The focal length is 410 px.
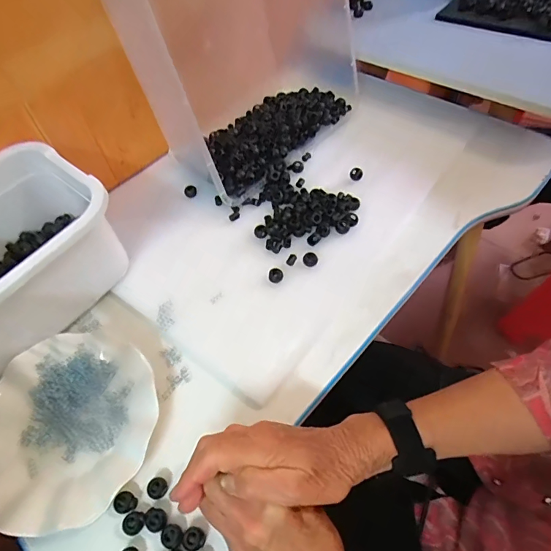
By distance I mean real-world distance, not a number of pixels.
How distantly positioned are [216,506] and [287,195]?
39.0cm

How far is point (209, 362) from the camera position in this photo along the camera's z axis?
44.4 cm

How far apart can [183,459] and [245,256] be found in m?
0.24

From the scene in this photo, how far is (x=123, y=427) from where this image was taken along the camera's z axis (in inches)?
15.96

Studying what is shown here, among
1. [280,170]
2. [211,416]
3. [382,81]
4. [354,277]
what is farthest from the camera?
[382,81]

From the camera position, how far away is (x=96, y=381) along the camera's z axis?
43.0 centimetres

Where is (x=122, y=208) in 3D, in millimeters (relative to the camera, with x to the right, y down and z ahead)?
(-222, -97, 598)

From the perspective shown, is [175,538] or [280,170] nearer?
[175,538]

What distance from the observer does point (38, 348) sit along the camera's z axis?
447 mm

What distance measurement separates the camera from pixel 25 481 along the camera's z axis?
1.254 ft

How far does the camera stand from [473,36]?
0.70 metres

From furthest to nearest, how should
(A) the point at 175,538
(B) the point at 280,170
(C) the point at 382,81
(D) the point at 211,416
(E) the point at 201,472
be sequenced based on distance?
(C) the point at 382,81, (B) the point at 280,170, (D) the point at 211,416, (A) the point at 175,538, (E) the point at 201,472

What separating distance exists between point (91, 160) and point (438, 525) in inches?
24.96

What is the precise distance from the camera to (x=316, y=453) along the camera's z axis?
1.021 feet

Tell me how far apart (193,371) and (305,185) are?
298mm

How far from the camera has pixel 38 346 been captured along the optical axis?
0.45 metres

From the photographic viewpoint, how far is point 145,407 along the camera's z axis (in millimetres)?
403

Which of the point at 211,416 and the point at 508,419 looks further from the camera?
the point at 211,416

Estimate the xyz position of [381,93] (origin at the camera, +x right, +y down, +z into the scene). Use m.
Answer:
(0.180, -0.308, 0.697)

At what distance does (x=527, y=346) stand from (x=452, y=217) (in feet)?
2.48

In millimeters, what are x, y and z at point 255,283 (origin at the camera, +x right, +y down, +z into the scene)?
(-24, 10, 490)

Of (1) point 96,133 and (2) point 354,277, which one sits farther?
(1) point 96,133

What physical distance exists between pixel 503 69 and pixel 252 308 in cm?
64.0
